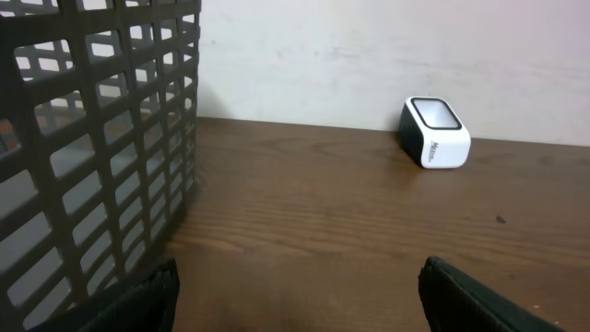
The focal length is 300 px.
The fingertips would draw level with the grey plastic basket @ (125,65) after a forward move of 11.4 centimetres.
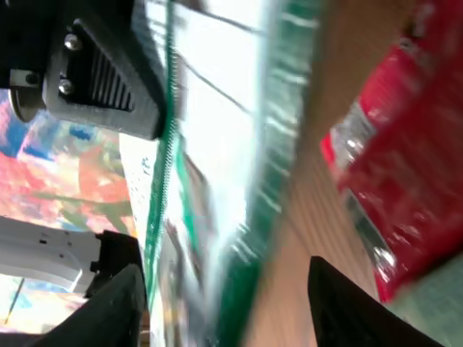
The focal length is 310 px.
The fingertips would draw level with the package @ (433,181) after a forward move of 4.3 centimetres.
